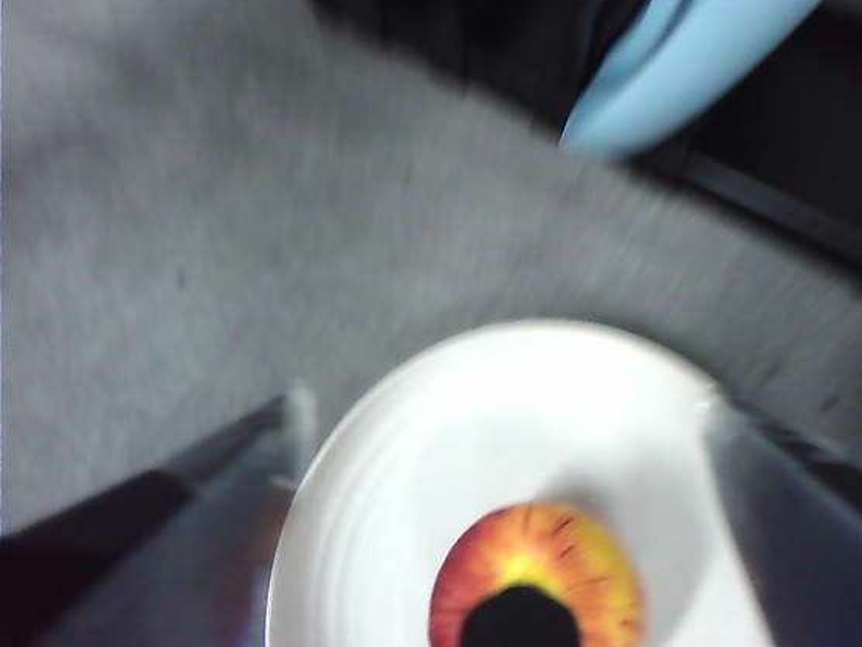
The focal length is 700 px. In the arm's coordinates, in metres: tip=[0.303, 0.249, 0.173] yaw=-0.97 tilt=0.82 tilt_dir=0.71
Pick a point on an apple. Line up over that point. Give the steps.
Apple: pixel (535, 577)
Spot straight below the gripper: (549, 509)
Gap right in the picture: about -0.001 m
Gap up in the picture: about -0.027 m
Picture right, in the arm's axes = (cos(yaw), sin(yaw)) = (cos(-0.97), sin(-0.97)) = (0.565, -0.825)
Picture up, in the arm's axes = (-sin(yaw), cos(yaw)) = (0.825, 0.565)
Move = gap right * picture right + gap up * picture up = -0.001 * (0.565, -0.825) + (-0.027) * (0.825, 0.565) = (-0.023, -0.014) m
Target = tip + move = (0.303, 0.249) + (-0.023, -0.014) = (0.280, 0.235) m
Length of the move = sqrt((-0.023)^2 + (-0.014)^2) = 0.027 m
Lined up to begin with (within 0.02 m)? 0.027 >= 0.02, so no
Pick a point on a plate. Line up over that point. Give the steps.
Plate: pixel (405, 492)
Spot straight below the gripper: (549, 509)
Gap right in the picture: about -0.059 m
Gap up in the picture: about 0.006 m
Picture right, in the arm's axes = (cos(yaw), sin(yaw)) = (cos(-0.97), sin(-0.97)) = (0.565, -0.825)
Picture up, in the arm's axes = (-sin(yaw), cos(yaw)) = (0.825, 0.565)
Move = gap right * picture right + gap up * picture up = -0.059 * (0.565, -0.825) + 0.006 * (0.825, 0.565) = (-0.028, 0.052) m
Target = tip + move = (0.303, 0.249) + (-0.028, 0.052) = (0.275, 0.301) m
Length of the move = sqrt((-0.028)^2 + 0.052^2) = 0.059 m
Lined up to begin with (within 0.02 m)? 0.059 >= 0.02, so no
